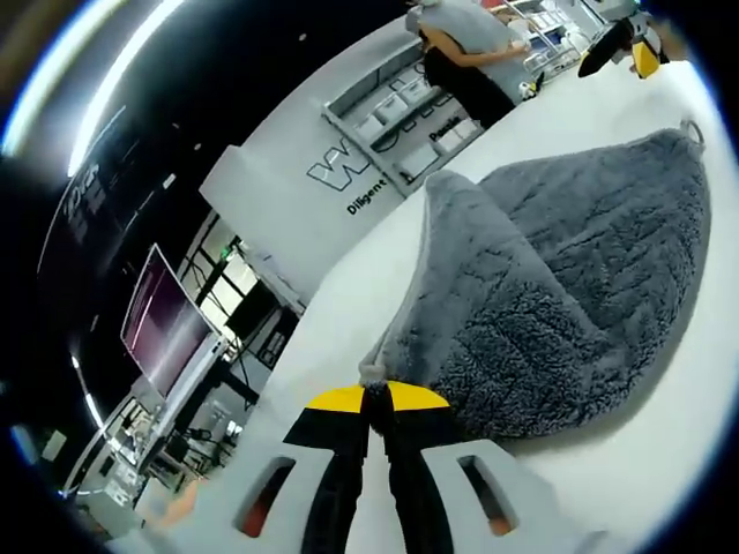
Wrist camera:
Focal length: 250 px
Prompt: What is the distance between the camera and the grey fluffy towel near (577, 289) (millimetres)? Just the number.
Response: 102

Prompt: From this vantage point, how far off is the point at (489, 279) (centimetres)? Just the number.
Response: 12.4

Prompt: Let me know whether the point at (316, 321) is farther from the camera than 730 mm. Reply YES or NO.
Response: NO

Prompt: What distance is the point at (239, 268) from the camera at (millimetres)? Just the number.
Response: 3351

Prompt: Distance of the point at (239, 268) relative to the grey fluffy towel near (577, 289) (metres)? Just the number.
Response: 3.912

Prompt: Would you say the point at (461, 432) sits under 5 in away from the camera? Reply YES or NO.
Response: YES

